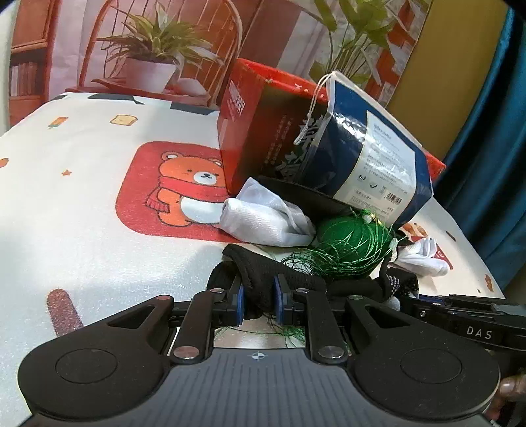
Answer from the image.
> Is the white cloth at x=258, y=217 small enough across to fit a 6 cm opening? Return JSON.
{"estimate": true}
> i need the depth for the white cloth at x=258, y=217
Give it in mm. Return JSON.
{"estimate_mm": 195}
